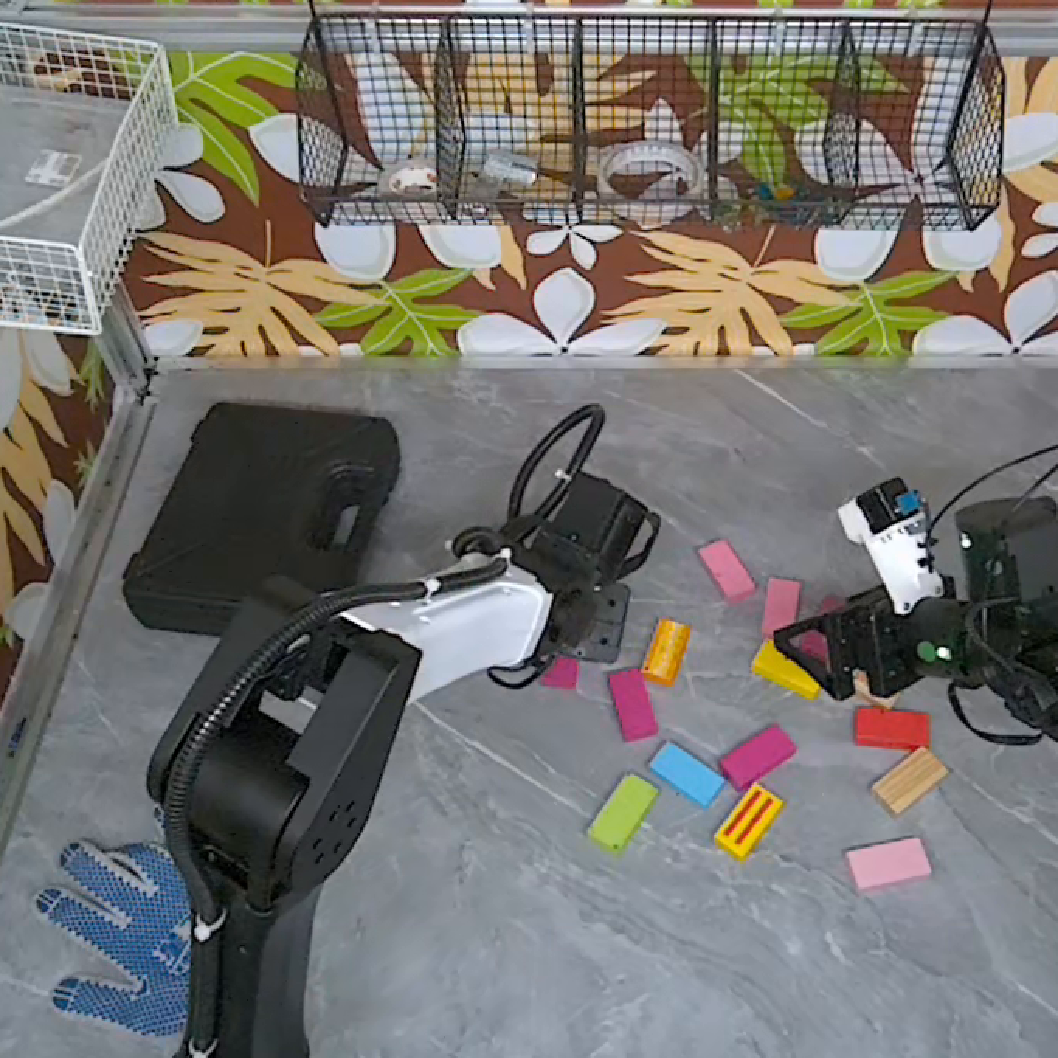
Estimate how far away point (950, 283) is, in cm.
119.3
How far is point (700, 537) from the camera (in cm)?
108.6
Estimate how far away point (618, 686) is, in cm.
98.9
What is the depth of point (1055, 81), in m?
1.01
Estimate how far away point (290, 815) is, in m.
0.52
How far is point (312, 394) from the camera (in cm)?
120.4
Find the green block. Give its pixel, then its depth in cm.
(613, 826), 90.2 cm
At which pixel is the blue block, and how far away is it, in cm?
(695, 779), 92.2 cm
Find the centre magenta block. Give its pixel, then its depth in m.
(760, 754), 0.949 m
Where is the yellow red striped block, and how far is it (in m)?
(751, 819), 0.900 m
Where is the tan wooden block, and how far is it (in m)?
(919, 771), 0.928 m
